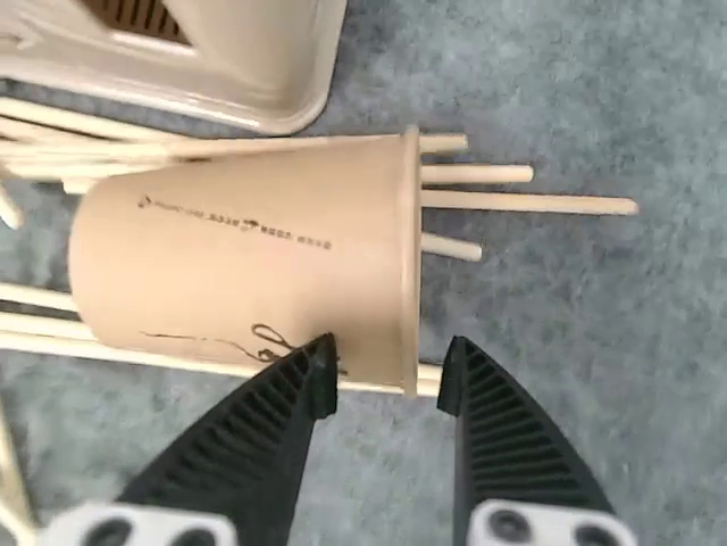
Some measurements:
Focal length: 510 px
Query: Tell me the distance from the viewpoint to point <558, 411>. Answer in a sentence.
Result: Point <558, 411> has a depth from the camera of 0.189 m.
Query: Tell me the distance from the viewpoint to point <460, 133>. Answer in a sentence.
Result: Point <460, 133> has a depth from the camera of 0.187 m.
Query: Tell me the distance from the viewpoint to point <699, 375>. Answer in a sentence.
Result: Point <699, 375> has a depth from the camera of 0.191 m.
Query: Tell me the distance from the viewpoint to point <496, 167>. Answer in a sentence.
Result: Point <496, 167> has a depth from the camera of 0.182 m.
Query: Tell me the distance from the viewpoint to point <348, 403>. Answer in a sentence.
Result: Point <348, 403> has a depth from the camera of 0.185 m.
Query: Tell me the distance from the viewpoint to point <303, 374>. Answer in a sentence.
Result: Point <303, 374> has a depth from the camera of 0.116 m.
